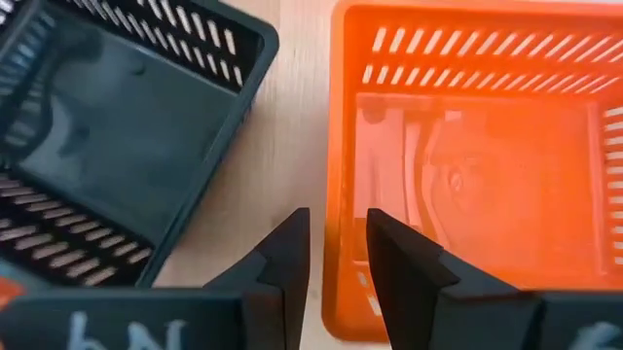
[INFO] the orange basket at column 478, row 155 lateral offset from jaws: Right: 7 cm.
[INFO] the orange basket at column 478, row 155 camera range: 16 cm.
